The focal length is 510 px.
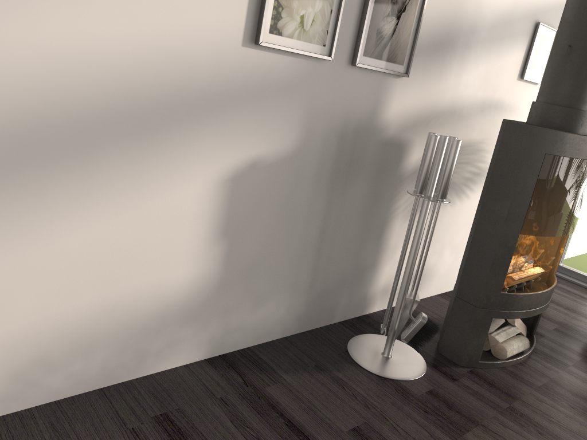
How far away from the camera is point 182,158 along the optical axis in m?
1.84

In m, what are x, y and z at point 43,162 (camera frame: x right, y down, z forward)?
(-0.76, -0.11, 1.54)

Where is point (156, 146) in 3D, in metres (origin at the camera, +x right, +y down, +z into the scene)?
(-0.48, -0.19, 1.76)

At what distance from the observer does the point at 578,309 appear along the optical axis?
3687 mm

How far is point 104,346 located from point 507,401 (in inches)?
70.9

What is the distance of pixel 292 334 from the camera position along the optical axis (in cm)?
258

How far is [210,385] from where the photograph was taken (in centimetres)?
207

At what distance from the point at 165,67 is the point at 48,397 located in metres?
1.23

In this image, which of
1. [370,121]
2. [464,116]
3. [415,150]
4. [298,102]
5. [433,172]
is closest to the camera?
[298,102]

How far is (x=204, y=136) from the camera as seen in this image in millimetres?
1876

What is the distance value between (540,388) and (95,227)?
7.30 ft

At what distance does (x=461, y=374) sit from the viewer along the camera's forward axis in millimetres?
2512

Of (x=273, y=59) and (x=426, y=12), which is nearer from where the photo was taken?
(x=273, y=59)

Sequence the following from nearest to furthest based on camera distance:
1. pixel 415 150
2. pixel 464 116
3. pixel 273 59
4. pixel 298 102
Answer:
pixel 273 59 → pixel 298 102 → pixel 415 150 → pixel 464 116

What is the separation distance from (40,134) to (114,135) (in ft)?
0.74

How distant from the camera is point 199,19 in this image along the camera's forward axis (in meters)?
1.72

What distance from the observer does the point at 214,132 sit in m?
1.90

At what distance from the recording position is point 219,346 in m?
2.27

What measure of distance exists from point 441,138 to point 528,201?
1.75ft

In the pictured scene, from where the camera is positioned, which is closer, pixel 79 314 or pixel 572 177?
pixel 79 314

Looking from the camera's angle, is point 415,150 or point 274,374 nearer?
point 274,374

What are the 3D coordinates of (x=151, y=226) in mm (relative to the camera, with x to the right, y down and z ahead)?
(-519, 96, 1849)

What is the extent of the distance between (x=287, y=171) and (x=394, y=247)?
1.03 metres
